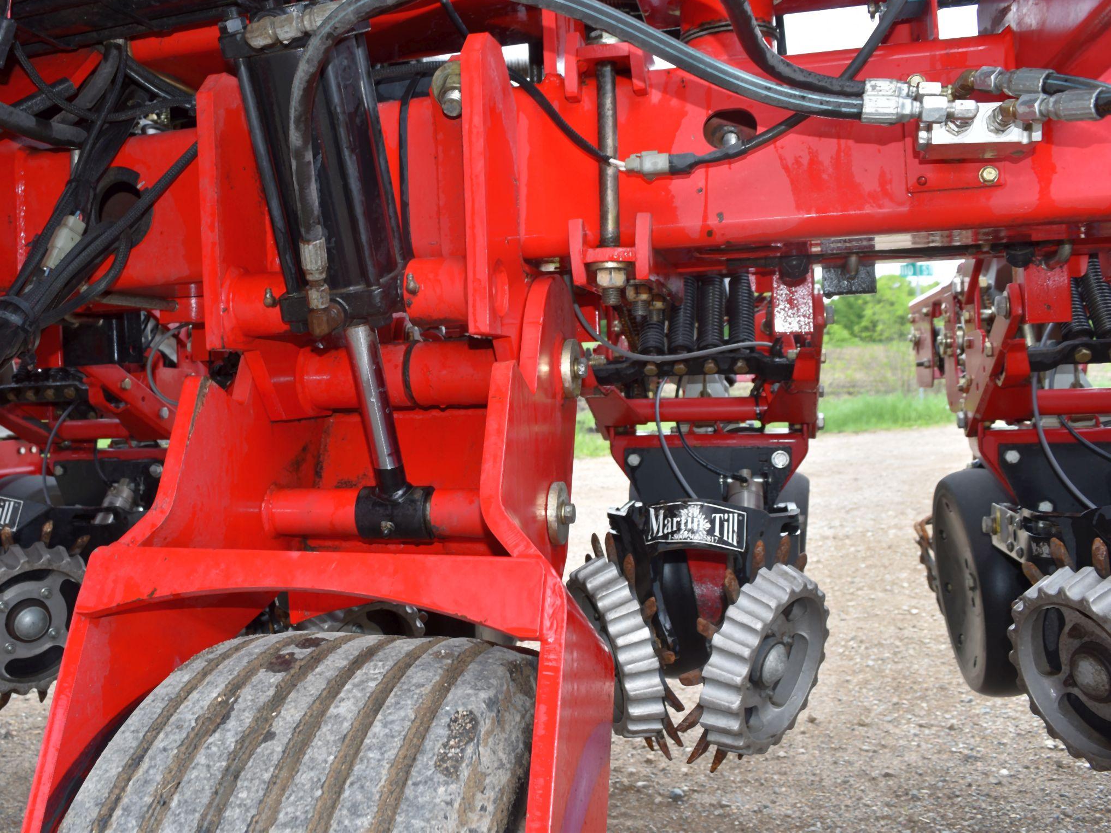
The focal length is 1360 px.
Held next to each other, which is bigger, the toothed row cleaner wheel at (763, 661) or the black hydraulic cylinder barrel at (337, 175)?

The black hydraulic cylinder barrel.

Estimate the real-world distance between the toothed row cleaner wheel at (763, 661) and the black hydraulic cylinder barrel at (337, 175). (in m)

Approx. 1.04 m.

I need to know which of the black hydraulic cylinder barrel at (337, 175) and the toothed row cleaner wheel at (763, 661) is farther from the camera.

The toothed row cleaner wheel.

